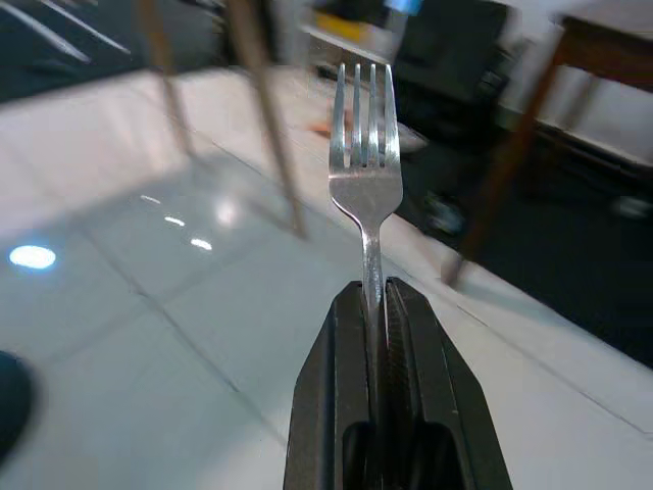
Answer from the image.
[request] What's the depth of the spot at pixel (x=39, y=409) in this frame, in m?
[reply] The distance from the camera to the spot at pixel (x=39, y=409) is 0.810 m.
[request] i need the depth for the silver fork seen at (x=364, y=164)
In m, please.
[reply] Measured from the camera, the silver fork seen at (x=364, y=164) is 0.131 m away.
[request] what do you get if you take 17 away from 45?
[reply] 45 minus 17 is 28.
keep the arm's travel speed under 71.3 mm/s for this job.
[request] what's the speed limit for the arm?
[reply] 71.3 mm/s
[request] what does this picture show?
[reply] a black gripper holds a metal fork upright above a shiny pale tiled floor, with blurry furniture legs and dark areas in the background.
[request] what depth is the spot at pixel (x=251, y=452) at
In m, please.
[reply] Along the camera's viewing axis, the spot at pixel (x=251, y=452) is 0.777 m out.
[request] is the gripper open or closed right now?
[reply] it's closed, with its jaws pinched around the thing it's holding.
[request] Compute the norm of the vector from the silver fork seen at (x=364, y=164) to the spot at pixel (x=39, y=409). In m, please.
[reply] Measured point to point, the silver fork seen at (x=364, y=164) and the spot at pixel (x=39, y=409) are 0.960 m apart.
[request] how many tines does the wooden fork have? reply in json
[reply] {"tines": 4, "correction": "the fork is metal, not wooden"}
